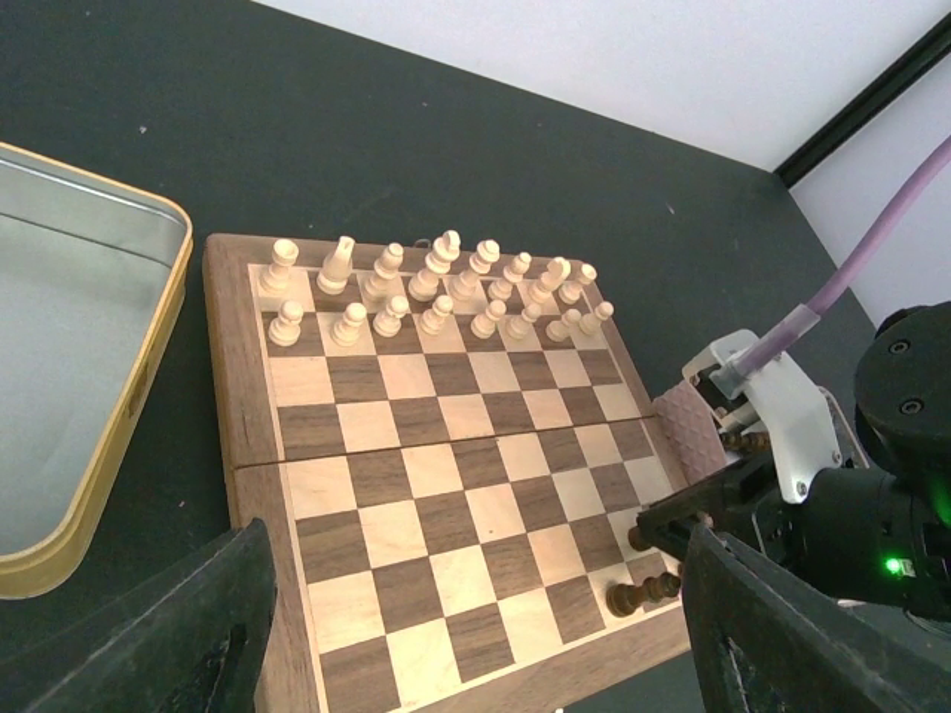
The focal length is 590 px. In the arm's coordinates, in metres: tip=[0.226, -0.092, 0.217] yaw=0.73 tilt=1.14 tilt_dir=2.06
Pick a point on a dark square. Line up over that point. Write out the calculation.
Dark square: at (477, 632)
Spot straight below the gripper: (268, 689)
Error right in the picture ≈ 0.092 m
Error up in the picture ≈ 0.031 m
Picture right, in the arm's axes = (cos(yaw), sin(yaw)) = (cos(0.73), sin(0.73)) = (0.745, 0.667)
Picture up, in the arm's axes = (-sin(yaw), cos(yaw)) = (-0.667, 0.745)
Move = error right · picture right + error up · picture up = 0.092 · (0.745, 0.667) + 0.031 · (-0.667, 0.745) = (0.048, 0.084) m
Goal = tip + move = (0.226, -0.092) + (0.048, 0.084) = (0.274, -0.008) m
Distance to move = √(0.048² + 0.084²) = 0.097 m
Lined up to begin with (within 0.02 m)? 0.097 ≥ 0.02, so no
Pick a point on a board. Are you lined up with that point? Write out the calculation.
Board: at (450, 483)
Spot straight below the gripper: (268, 689)
Error right in the picture ≈ 0.074 m
Error up in the picture ≈ 0.104 m
Picture right, in the arm's axes = (cos(yaw), sin(yaw)) = (cos(0.73), sin(0.73)) = (0.745, 0.667)
Picture up, in the arm's axes = (-sin(yaw), cos(yaw)) = (-0.667, 0.745)
Move = error right · picture right + error up · picture up = 0.074 · (0.745, 0.667) + 0.104 · (-0.667, 0.745) = (-0.014, 0.127) m
Goal = tip + move = (0.226, -0.092) + (-0.014, 0.127) = (0.212, 0.035) m
Distance to move = √((-0.014)² + 0.127²) = 0.128 m
Lined up (within 0.02 m)? 0.128 ≥ 0.02, so no
